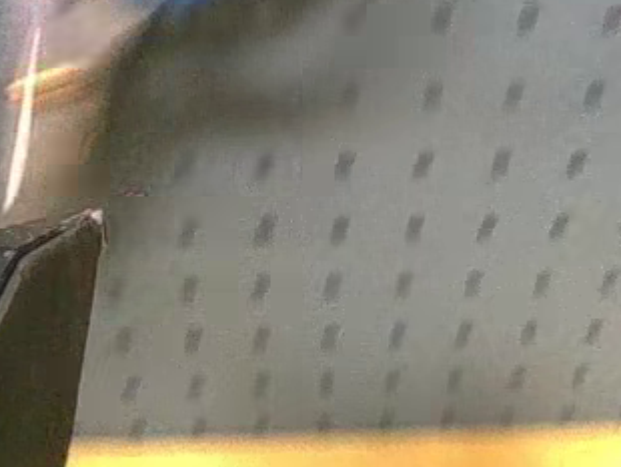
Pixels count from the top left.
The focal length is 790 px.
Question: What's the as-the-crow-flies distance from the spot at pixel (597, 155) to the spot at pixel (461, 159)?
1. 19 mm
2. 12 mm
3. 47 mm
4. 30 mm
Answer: 3

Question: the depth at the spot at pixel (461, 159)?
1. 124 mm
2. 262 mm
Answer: 2

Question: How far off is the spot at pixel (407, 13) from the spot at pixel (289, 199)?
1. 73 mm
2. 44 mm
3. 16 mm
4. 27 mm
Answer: 1

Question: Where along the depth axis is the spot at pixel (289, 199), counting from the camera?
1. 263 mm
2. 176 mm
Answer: 1

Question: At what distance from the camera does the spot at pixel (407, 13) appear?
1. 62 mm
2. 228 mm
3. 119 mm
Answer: 2

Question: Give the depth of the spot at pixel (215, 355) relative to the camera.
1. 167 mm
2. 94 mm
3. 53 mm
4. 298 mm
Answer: 4

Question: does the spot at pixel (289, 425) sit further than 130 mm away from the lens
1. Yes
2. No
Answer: 1

